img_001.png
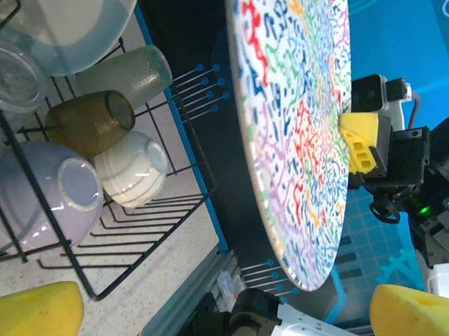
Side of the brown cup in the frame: left.
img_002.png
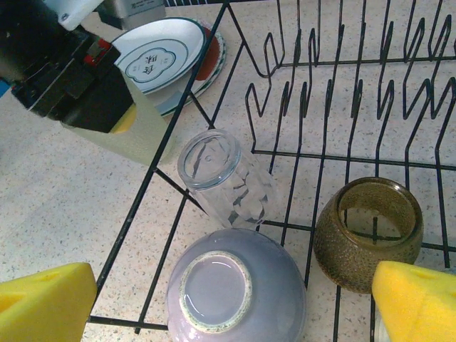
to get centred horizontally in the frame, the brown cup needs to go left.
